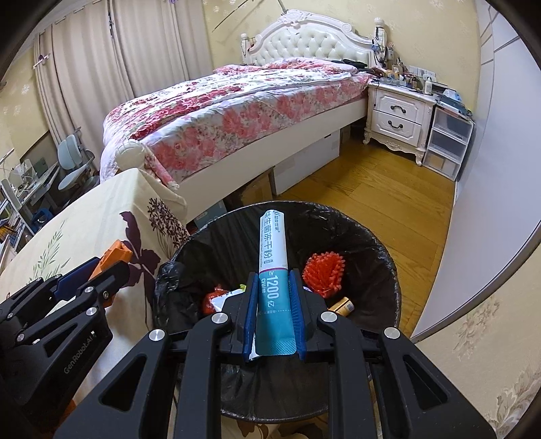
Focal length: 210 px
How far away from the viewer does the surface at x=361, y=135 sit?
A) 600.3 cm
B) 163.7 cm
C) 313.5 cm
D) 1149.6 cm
B
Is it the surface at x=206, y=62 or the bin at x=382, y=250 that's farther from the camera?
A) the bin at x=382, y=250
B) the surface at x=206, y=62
B
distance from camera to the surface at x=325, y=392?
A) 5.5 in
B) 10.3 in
A
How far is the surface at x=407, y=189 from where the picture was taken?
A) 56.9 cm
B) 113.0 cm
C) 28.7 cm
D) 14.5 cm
B
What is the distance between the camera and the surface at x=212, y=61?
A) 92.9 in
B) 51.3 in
A
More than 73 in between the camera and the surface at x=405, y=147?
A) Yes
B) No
B
